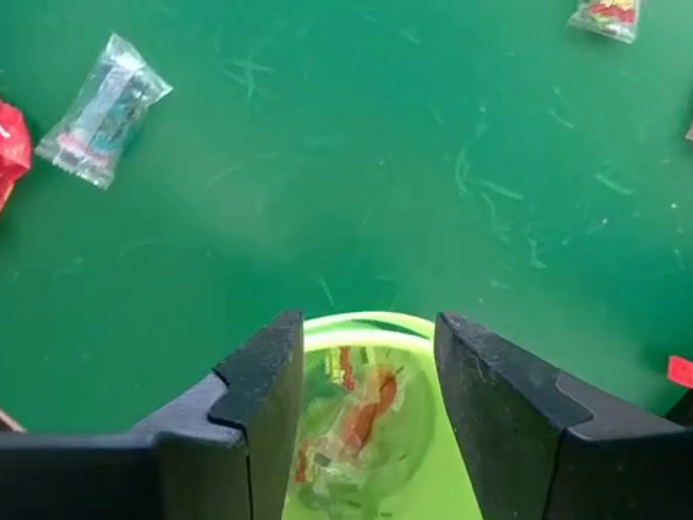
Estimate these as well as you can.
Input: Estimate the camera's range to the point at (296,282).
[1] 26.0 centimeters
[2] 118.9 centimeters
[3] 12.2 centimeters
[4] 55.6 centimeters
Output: [1]
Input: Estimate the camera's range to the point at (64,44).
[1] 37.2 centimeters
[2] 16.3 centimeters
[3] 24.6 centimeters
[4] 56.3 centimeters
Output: [3]
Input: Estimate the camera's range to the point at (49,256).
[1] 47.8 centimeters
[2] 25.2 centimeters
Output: [2]
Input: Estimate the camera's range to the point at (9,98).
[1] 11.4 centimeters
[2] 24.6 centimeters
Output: [2]
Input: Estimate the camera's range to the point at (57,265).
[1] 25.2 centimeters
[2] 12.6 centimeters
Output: [1]
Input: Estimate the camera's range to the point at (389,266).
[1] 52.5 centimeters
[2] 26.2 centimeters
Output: [2]
